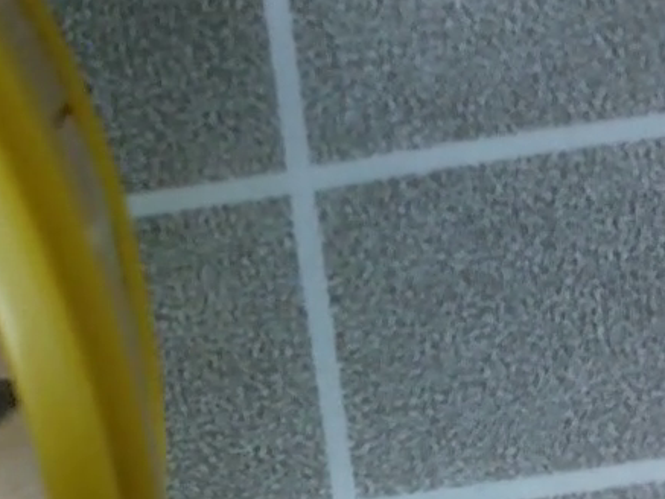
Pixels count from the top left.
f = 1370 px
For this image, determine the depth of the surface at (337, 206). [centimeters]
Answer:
15.0cm
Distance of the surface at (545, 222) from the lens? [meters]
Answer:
0.153m
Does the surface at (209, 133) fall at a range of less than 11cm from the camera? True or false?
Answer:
False
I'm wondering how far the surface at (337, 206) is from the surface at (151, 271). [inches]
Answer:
0.8in
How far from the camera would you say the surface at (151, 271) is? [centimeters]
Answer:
14.9cm
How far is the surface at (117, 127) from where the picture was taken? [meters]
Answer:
0.145m
